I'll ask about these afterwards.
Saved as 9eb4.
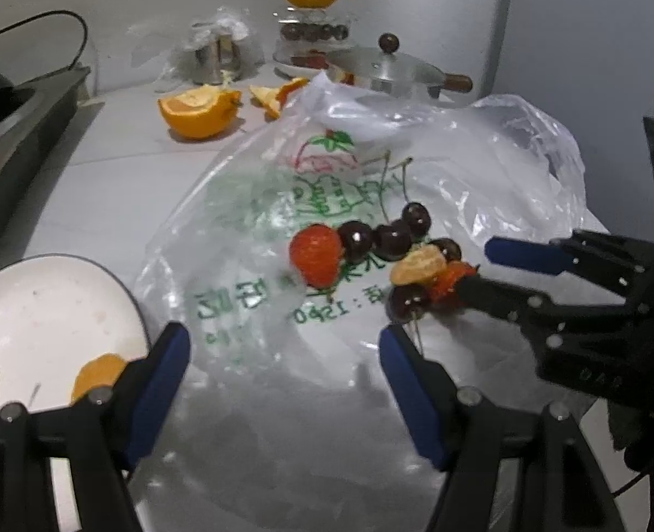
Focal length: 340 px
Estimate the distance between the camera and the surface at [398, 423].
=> 6.4 in
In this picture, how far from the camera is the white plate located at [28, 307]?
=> 6.4 in
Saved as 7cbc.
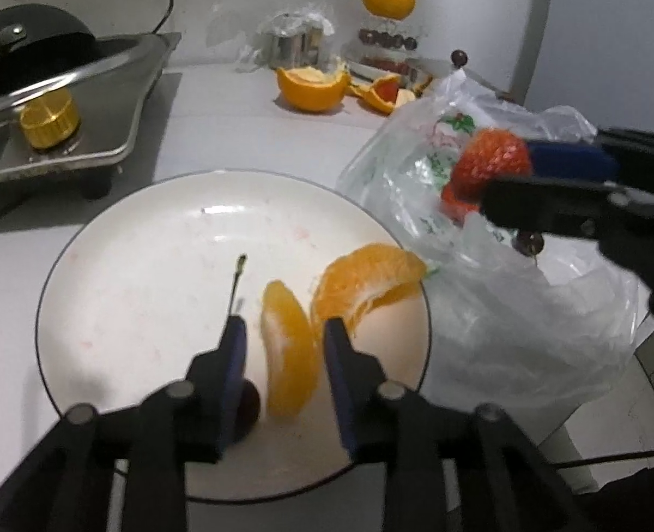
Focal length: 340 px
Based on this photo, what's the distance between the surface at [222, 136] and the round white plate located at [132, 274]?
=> 8.0 in
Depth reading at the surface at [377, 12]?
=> 18.1 in
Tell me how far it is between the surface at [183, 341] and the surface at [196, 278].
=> 1.6 in
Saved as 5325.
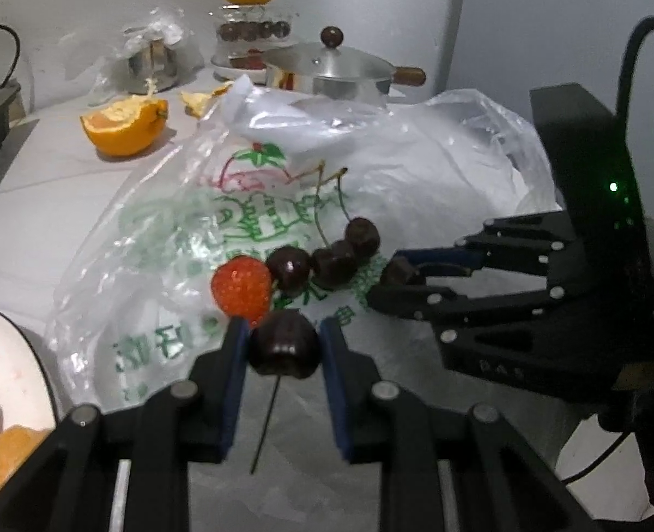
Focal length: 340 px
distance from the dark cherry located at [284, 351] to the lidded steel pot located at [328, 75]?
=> 12.6 in
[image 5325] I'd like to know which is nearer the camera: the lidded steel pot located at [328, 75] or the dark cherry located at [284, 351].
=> the dark cherry
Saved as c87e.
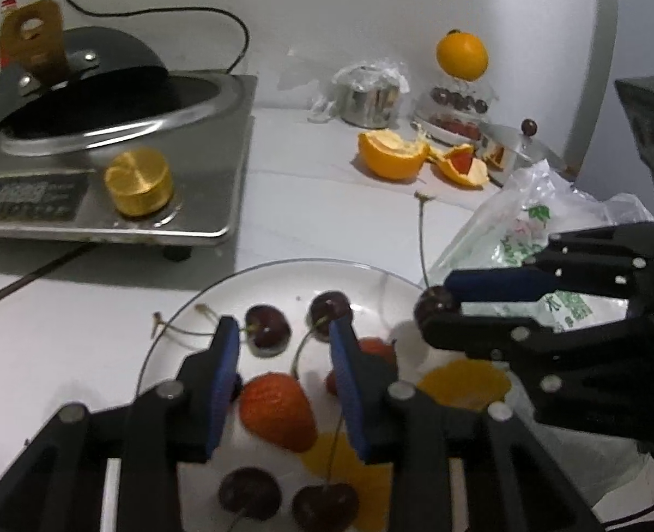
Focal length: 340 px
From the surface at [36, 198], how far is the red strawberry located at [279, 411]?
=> 8.1 in
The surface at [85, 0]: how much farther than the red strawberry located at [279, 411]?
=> 7.8 in
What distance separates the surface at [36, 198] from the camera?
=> 6.2 in
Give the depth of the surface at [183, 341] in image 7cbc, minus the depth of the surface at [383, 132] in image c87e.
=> -10.6 in
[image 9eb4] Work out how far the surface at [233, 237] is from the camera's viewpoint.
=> 8.8 in
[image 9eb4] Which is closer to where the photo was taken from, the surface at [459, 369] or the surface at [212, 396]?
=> the surface at [212, 396]
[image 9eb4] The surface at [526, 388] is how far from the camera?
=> 7.1 in
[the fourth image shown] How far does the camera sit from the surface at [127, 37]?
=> 11.8 in
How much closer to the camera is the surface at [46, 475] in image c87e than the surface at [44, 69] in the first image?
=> 12.7 in
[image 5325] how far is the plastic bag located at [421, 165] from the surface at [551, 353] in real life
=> 6.5 in
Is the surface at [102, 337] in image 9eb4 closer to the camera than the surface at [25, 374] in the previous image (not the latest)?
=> no
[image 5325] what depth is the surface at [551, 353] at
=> 4.1 in
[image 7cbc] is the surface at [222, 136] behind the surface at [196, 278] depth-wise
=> yes
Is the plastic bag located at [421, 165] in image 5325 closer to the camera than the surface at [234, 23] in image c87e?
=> yes
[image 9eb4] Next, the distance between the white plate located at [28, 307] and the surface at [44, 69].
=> 20.9 in
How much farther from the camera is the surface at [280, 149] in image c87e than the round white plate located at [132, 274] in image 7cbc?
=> 10.3 in
